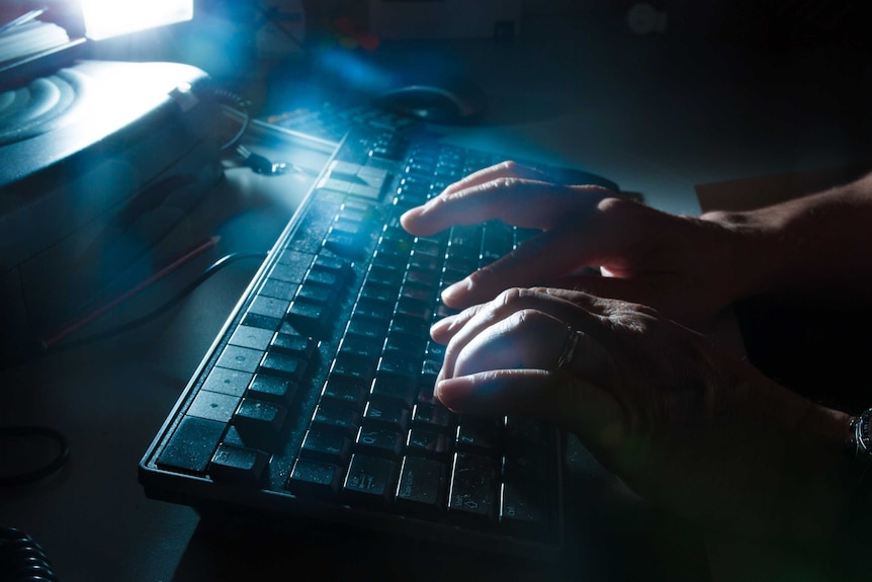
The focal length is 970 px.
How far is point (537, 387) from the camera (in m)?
0.42
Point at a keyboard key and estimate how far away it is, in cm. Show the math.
Location: (191, 445)
Opposite edges: (161, 468), (223, 422)
Span in pixels = √((223 - 161)² + (468 - 422)²) = 77 px
Physical span ≈ 3.1 cm
Distance from the camera = focal length × physical span / span in pixels = 970 × 3.1 / 77 = 39.1 cm
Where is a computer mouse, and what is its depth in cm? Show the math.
Location: (436, 102)
Opposite edges: (376, 98), (485, 104)
Span in pixels = √((485 - 376)² + (104 - 98)²) = 109 px
Physical span ≈ 8.8 cm
Distance from the camera = focal length × physical span / span in pixels = 970 × 8.8 / 109 = 78.3 cm
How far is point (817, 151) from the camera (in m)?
0.79
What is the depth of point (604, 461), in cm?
43.2
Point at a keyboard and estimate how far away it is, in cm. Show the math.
Location: (362, 375)
Opposite edges: (362, 123), (362, 528)
Span in pixels = 528 - 123 = 405 px
Physical span ≈ 17.6 cm
Distance from the camera = focal length × physical span / span in pixels = 970 × 17.6 / 405 = 42.2 cm
